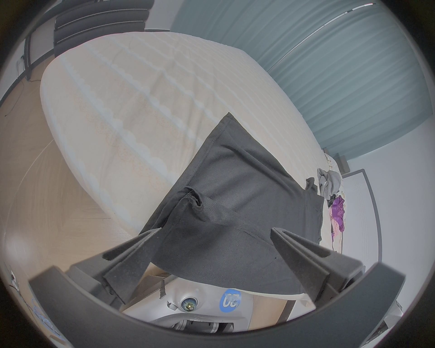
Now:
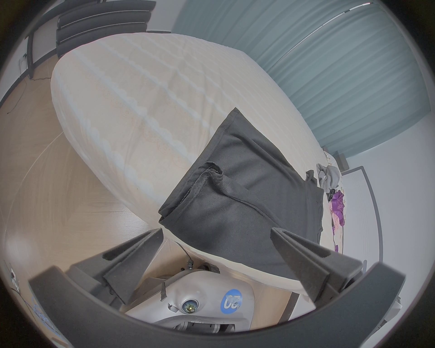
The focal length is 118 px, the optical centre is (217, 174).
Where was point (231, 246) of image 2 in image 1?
[216, 272]
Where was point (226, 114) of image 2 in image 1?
[218, 121]
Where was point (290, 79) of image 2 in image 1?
[291, 79]
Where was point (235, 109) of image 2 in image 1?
[228, 114]
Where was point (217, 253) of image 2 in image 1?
[202, 280]
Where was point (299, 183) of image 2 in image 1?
[298, 193]
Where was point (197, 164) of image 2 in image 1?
[177, 187]
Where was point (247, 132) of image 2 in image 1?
[241, 142]
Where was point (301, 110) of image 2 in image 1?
[302, 111]
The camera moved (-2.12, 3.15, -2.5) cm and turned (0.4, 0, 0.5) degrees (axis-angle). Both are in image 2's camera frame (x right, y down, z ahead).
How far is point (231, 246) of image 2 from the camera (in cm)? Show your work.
In image 1: (216, 272)
Lens distortion: too large to triangulate
Estimated depth ~ 16.2 cm
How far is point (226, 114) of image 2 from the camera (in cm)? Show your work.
In image 1: (218, 121)
Lens distortion: small
Without the rotation = (218, 121) rotated by (-0.4, 0, -0.5) degrees = (218, 122)
Disparity in x = 218 - 226 = -8 px, too small to triangulate
Estimated depth ~ 26.0 cm
